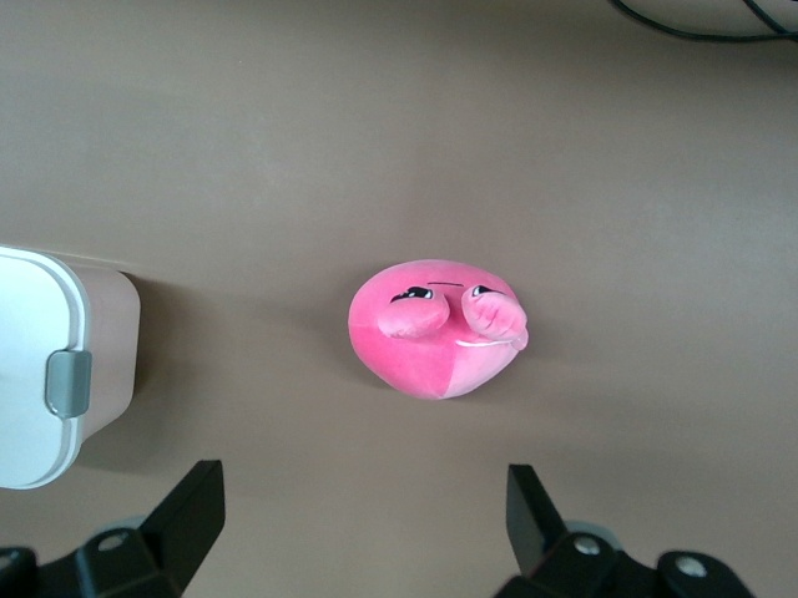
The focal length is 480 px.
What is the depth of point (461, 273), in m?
0.477
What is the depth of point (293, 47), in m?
0.564
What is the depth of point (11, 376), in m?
0.452
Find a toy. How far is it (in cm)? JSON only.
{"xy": [437, 324], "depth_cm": 40.4}
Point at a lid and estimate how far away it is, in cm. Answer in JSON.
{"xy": [45, 358], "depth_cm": 44.8}
